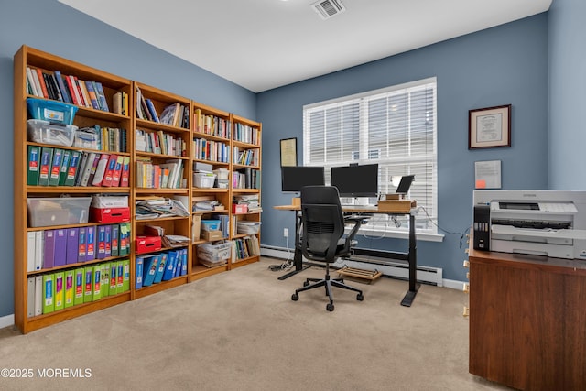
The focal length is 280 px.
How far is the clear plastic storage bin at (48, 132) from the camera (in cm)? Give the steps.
Endpoints: (27, 129), (74, 136)
Real size ≈ 37.4 cm
Size in pixels = √((74 - 27)² + (136 - 129)²) = 48 px
Depth = focal length · real size / size in pixels = 280 · 37.4 / 48 = 218.2 cm
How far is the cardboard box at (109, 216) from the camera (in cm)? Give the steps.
Endpoints: (89, 216), (130, 215)
Real size ≈ 37.4 cm
Size in pixels = √((130 - 89)² + (216 - 215)²) = 41 px
Depth = focal length · real size / size in pixels = 280 · 37.4 / 41 = 255.4 cm
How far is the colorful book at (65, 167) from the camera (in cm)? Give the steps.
Endpoints: (67, 149), (62, 185)
Real size ≈ 29.4 cm
Size in pixels = √((67 - 62)² + (185 - 149)²) = 36 px
Depth = focal length · real size / size in pixels = 280 · 29.4 / 36 = 228.7 cm
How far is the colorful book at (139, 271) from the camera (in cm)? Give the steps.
Endpoints: (139, 256), (138, 289)
Real size ≈ 32.7 cm
Size in pixels = √((139 - 138)² + (289 - 256)²) = 33 px
Depth = focal length · real size / size in pixels = 280 · 32.7 / 33 = 277.5 cm
